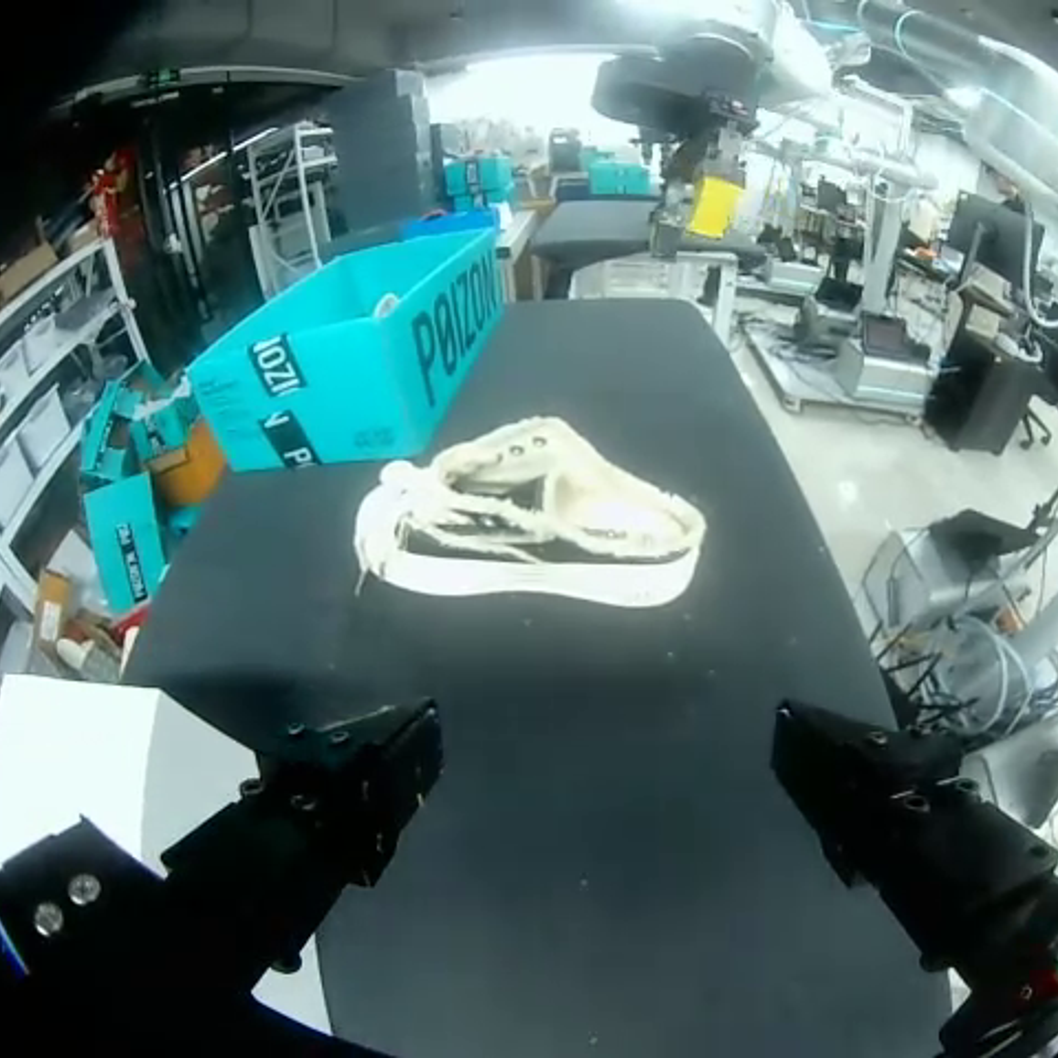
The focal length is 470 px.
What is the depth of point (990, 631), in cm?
68.0
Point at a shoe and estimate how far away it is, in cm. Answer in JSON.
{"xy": [472, 505], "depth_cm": 27.4}
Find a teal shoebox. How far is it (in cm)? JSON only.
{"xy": [340, 373], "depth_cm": 36.1}
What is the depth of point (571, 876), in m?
0.211
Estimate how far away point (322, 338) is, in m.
0.333
